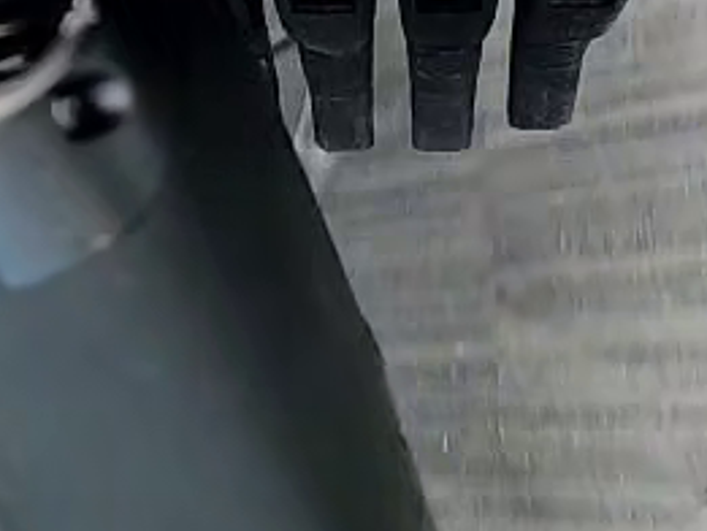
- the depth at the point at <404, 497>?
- about 8.6 cm
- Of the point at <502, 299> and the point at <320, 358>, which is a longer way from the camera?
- the point at <502, 299>
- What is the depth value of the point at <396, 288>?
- about 70.9 cm
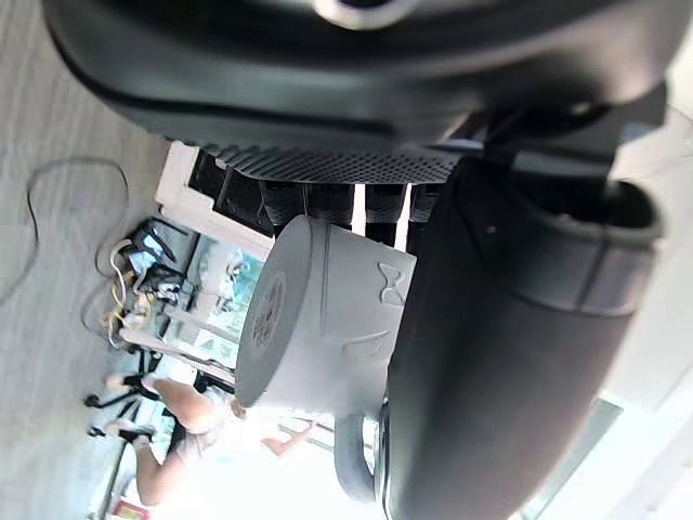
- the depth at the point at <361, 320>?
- about 9.3 cm
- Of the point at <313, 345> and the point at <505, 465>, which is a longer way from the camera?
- the point at <313, 345>
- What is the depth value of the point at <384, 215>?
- about 13.8 cm
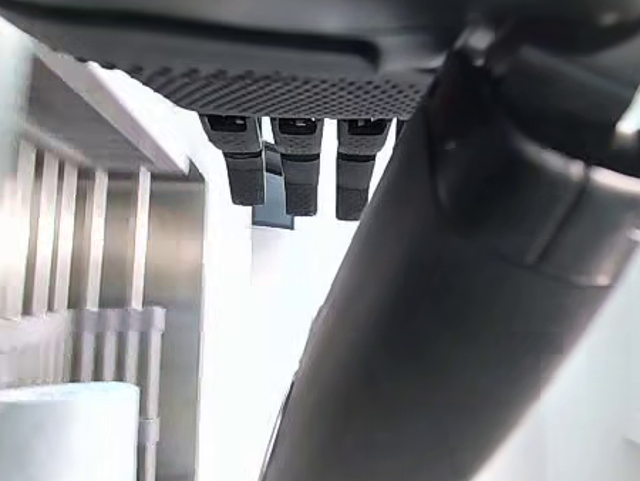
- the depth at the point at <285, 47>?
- about 5.0 cm
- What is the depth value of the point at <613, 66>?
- about 4.4 cm
